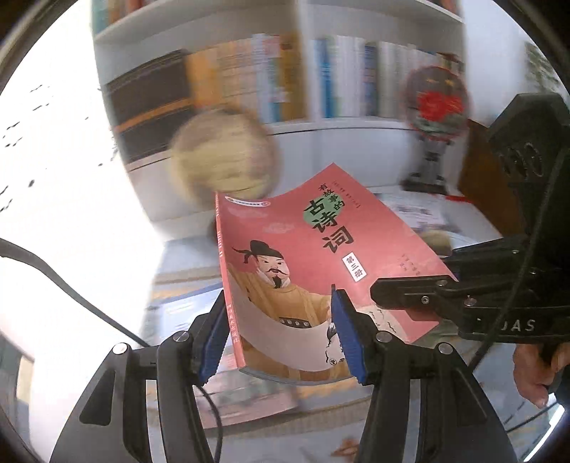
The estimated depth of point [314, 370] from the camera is 103mm.
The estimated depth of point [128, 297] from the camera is 348mm.
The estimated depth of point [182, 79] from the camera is 348mm.
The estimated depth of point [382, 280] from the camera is 125mm.
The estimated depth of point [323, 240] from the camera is 186mm.
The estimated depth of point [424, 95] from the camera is 355mm.
